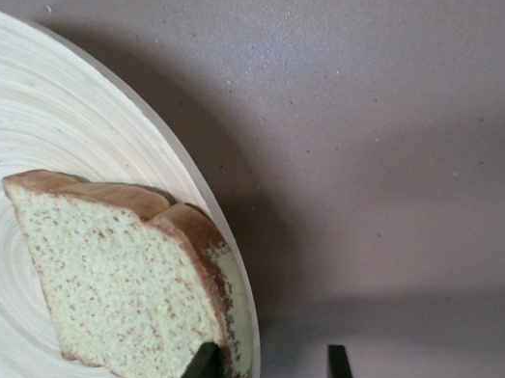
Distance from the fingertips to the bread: 7 centimetres.
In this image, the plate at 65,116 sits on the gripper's left.
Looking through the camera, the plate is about 17 centimetres away.
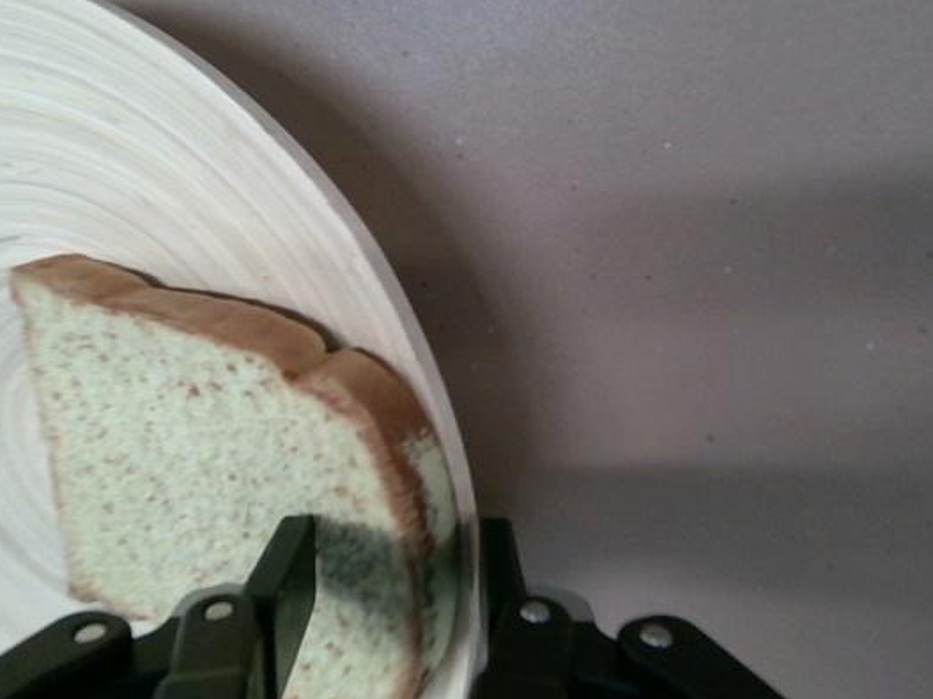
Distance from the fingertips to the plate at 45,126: 15 centimetres.
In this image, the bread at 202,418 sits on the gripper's left.
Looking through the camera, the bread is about 16 centimetres away.
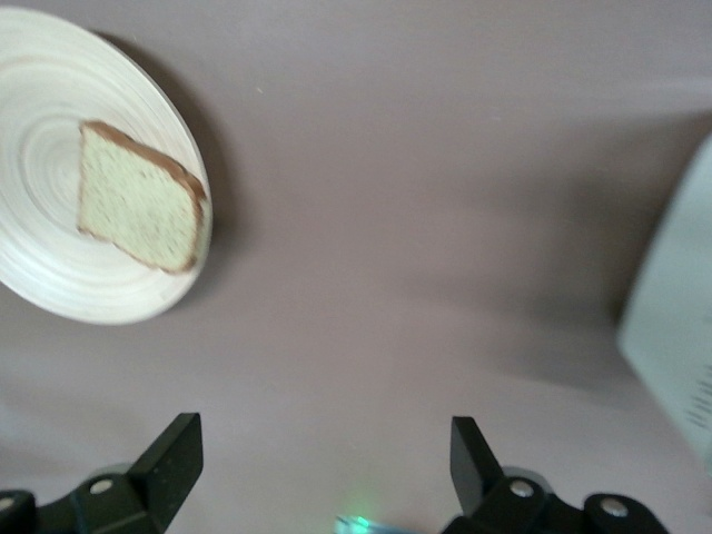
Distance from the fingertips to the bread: 34 centimetres.
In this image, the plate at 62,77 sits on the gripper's left.
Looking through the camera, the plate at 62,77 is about 39 centimetres away.
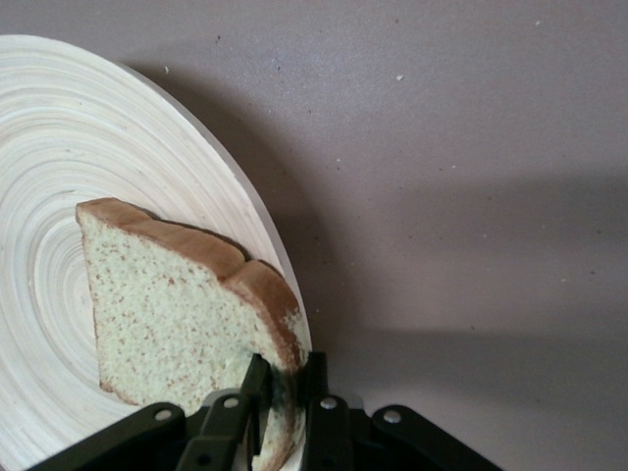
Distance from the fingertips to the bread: 5 centimetres.
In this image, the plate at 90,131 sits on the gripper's left.
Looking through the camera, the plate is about 18 centimetres away.
